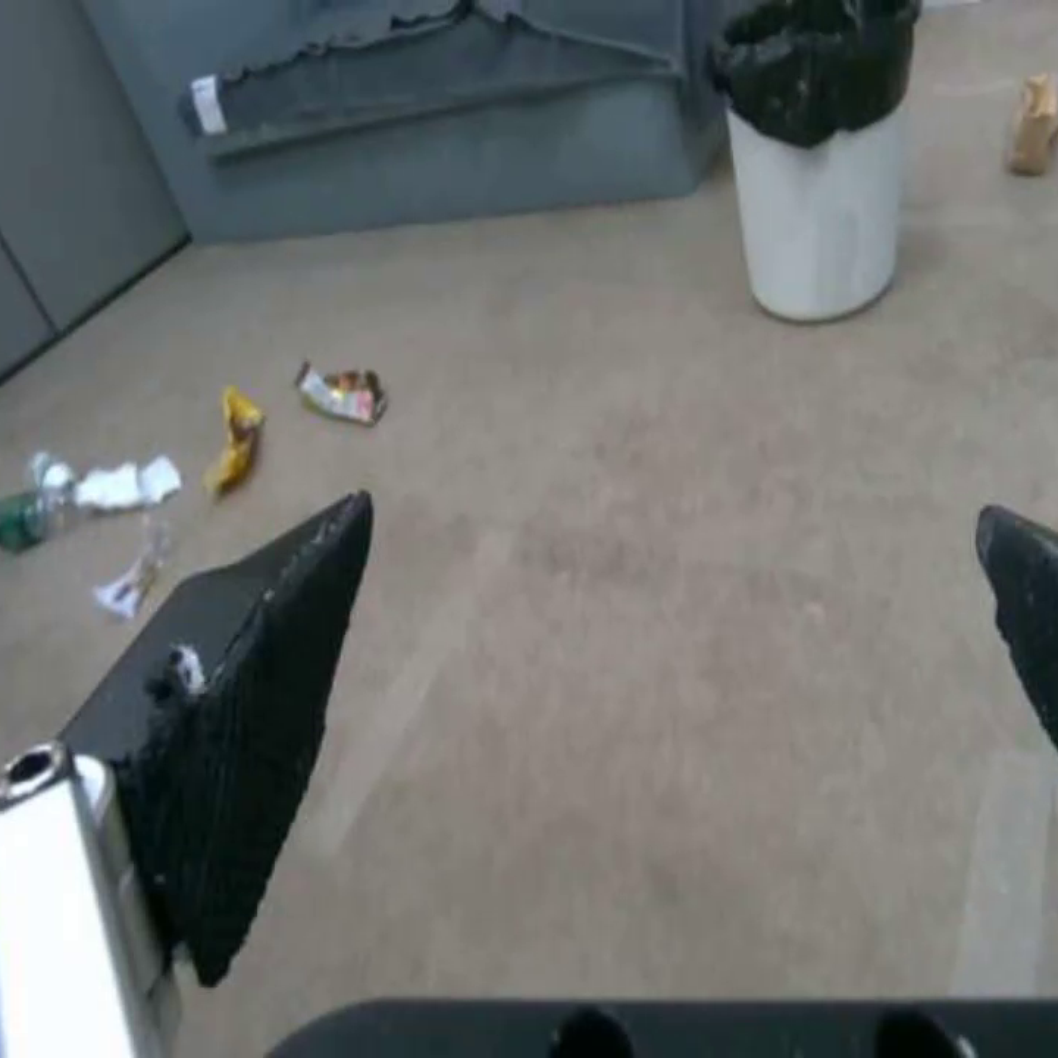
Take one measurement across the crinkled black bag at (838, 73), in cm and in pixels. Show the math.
Real span ≈ 22.1 cm
Edge pixels: (711, 73), (908, 73)
Apparent span = 908 - 711 = 197 px
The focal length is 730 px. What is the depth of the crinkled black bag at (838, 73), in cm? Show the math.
Distance = focal length * real span / apparent span = 730 * 22.1 / 197 = 81.9 cm
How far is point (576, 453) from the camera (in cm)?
91.5
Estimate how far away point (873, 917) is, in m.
0.49
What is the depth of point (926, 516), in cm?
70.3
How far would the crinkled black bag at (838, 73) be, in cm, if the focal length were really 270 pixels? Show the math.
Distance = focal length * real span / apparent span = 270 * 22.1 / 197 = 30.3 cm
